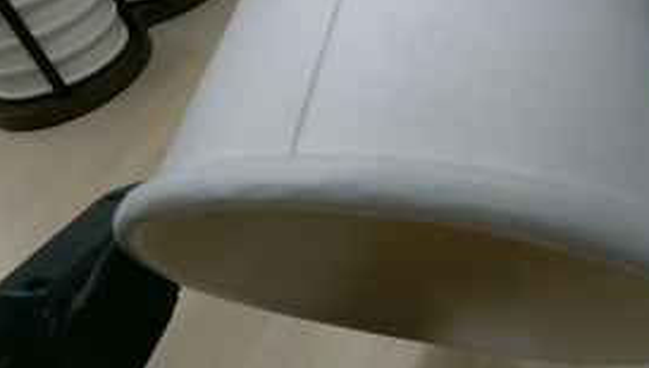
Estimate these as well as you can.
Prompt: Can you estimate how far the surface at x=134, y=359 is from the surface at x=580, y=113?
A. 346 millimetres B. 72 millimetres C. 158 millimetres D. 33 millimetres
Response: B.

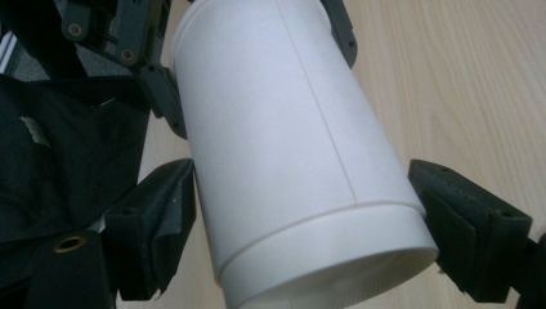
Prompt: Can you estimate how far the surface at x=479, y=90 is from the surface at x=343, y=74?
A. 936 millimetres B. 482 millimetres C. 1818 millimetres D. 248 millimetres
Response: D.

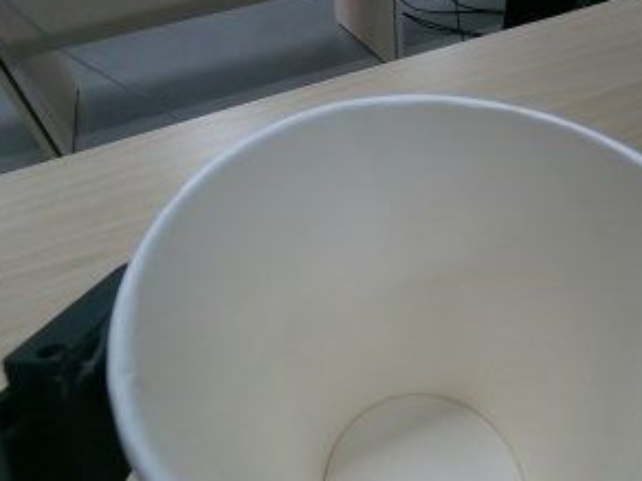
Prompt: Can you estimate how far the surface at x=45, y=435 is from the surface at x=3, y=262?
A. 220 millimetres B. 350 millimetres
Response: A.

